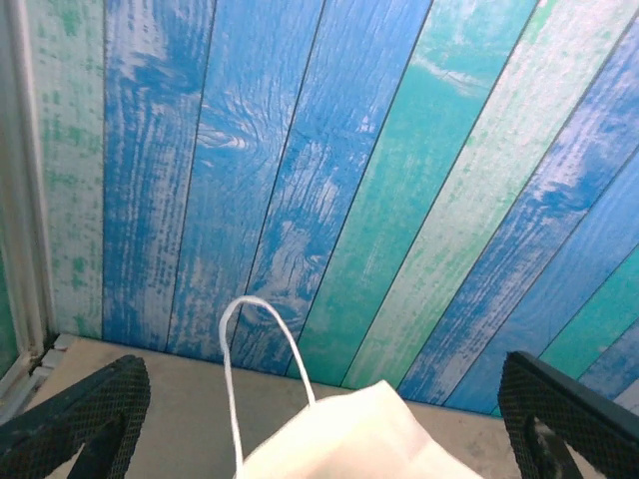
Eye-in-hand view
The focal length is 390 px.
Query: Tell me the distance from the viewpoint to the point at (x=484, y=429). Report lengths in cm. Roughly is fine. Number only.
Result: 64
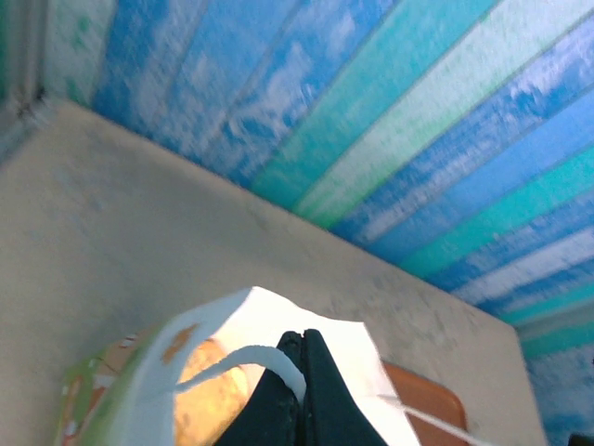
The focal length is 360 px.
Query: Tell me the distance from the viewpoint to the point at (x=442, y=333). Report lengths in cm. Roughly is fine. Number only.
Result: 76
